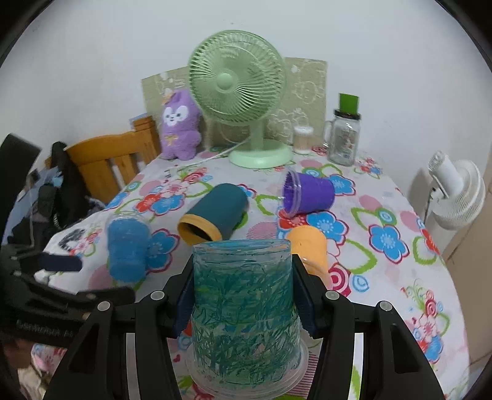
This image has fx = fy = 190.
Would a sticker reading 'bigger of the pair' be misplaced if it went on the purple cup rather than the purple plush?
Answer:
yes
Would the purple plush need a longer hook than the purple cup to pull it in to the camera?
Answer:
yes
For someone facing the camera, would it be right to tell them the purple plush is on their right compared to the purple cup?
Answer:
yes
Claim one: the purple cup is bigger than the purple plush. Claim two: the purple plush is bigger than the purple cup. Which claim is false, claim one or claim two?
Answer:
claim one
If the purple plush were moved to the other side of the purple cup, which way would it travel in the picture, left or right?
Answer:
right
